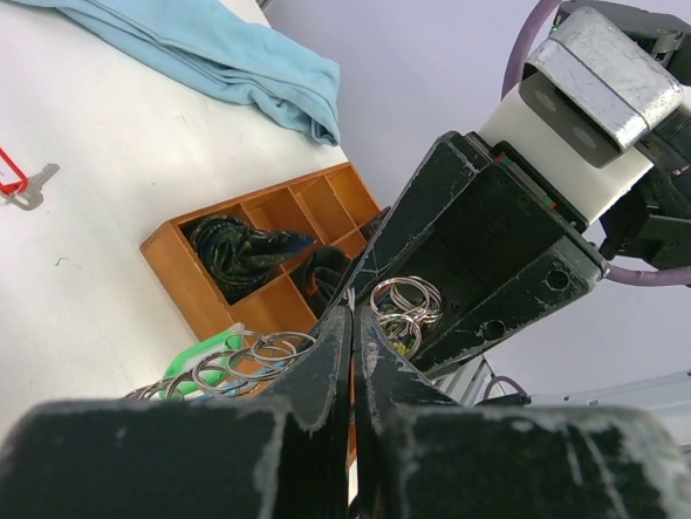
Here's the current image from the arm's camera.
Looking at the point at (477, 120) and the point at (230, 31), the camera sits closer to the point at (230, 31).
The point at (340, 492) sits 0.063 m from the camera.
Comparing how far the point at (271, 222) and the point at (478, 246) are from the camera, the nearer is the point at (478, 246).
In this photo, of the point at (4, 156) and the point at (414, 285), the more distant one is the point at (4, 156).
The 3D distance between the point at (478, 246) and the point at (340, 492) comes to 0.149 m.
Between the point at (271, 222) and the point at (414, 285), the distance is 0.360 m.
